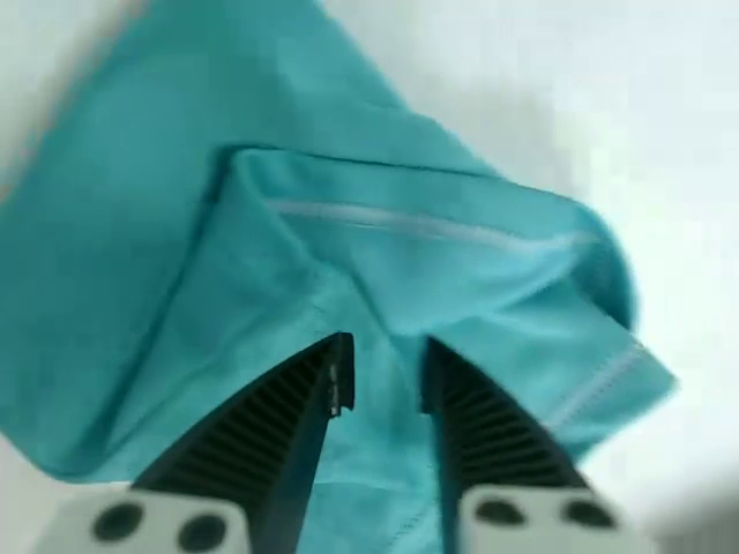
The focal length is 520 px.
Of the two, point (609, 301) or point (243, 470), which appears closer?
point (243, 470)

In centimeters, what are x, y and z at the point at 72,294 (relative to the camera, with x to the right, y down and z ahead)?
(-9.1, 0.5, 15.4)

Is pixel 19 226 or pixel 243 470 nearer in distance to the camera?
pixel 243 470

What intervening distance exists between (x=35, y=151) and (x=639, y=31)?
184 mm

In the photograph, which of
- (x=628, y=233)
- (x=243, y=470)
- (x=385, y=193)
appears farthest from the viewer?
(x=628, y=233)

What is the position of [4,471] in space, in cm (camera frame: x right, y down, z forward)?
(-13.8, 7.1, 18.8)

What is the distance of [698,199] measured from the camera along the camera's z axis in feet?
0.566

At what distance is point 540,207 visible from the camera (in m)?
0.149

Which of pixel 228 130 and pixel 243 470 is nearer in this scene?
pixel 243 470

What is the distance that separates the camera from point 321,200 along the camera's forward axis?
0.492ft

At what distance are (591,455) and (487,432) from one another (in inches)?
4.82

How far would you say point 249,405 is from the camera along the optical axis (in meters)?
0.102

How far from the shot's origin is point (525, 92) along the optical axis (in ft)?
0.529

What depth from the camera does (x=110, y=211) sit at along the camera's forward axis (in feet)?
0.500

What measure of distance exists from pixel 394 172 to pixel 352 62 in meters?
0.035

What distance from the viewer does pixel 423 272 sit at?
0.494 ft

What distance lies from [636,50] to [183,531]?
0.172m

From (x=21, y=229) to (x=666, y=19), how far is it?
20.1cm

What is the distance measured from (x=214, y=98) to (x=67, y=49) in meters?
0.046

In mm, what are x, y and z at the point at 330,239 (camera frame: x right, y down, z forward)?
(-15, -11, 151)

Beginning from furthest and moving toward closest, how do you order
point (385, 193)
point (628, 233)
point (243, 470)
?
point (628, 233) → point (385, 193) → point (243, 470)

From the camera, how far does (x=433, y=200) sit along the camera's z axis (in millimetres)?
148

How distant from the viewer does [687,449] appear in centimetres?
19.8
